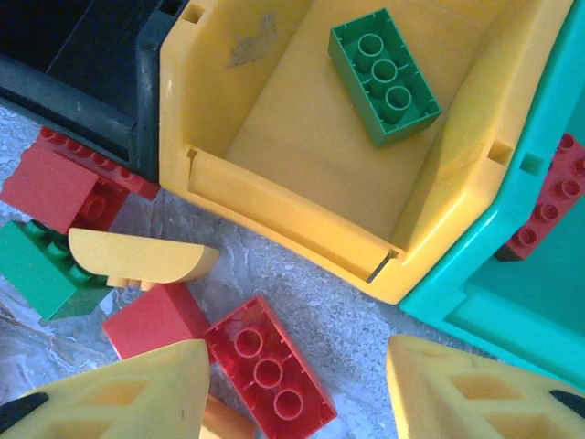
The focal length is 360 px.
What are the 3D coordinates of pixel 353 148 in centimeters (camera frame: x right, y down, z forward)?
(3.2, -3.9, 19.4)

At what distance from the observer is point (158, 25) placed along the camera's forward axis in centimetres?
12.5

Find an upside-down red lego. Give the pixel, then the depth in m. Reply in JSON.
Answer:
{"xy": [270, 375], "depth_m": 0.161}

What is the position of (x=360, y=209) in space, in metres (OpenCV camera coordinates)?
(0.035, -0.005, 0.188)

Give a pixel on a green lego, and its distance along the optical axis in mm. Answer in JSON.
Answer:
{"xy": [384, 73], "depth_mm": 185}

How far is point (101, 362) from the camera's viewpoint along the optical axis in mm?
183

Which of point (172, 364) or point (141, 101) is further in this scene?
point (141, 101)

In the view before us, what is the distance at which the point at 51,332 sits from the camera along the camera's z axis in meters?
0.186

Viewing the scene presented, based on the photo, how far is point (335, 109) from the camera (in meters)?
0.198

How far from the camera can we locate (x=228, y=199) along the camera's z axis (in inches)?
6.14

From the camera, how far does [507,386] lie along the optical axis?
6.6 cm

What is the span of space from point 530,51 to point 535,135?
0.031 metres

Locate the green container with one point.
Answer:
(512, 302)

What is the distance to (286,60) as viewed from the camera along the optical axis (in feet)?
0.667

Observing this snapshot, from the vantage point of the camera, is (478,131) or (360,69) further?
(360,69)

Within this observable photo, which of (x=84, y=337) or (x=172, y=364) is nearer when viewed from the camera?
(x=172, y=364)

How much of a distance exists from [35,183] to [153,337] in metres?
0.093

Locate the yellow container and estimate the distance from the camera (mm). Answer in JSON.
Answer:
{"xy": [274, 201], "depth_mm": 150}

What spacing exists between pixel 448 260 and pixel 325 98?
115mm

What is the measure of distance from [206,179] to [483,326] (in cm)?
13.0

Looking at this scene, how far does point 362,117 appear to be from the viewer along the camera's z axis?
0.191 metres
